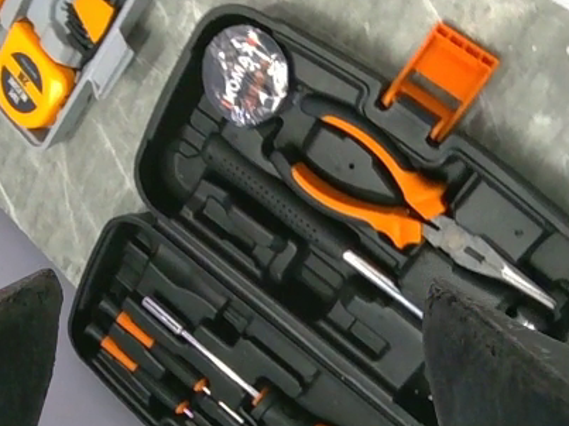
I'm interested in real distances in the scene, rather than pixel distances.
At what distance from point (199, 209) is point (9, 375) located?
265mm

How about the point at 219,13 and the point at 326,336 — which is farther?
the point at 326,336

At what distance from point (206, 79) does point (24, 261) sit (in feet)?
0.88

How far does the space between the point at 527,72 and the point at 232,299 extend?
0.22 metres

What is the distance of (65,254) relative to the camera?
0.48m

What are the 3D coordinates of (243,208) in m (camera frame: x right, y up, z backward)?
(-0.025, 0.003, -0.364)

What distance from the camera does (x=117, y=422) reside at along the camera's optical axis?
1.494 ft

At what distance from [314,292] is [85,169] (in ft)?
0.64

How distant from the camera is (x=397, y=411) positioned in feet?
1.14

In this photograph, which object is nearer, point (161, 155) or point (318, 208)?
point (318, 208)

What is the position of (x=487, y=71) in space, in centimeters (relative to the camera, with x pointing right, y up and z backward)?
(9.8, 6.9, -29.7)

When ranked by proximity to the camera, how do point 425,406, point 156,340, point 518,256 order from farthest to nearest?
point 156,340, point 425,406, point 518,256

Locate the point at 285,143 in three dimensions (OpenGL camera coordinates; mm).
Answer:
(1, 40, -353)

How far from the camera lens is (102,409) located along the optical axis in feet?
1.49

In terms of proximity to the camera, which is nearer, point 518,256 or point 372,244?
point 518,256

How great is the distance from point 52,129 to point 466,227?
27.7 centimetres

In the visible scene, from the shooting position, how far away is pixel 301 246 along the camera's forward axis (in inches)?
14.20

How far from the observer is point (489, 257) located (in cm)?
30.9

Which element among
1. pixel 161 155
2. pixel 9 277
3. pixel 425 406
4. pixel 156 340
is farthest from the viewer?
pixel 9 277

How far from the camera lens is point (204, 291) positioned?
1.334ft

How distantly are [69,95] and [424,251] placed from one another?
24.6 cm

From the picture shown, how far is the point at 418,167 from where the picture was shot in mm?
309

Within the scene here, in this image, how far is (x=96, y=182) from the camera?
1.442 ft
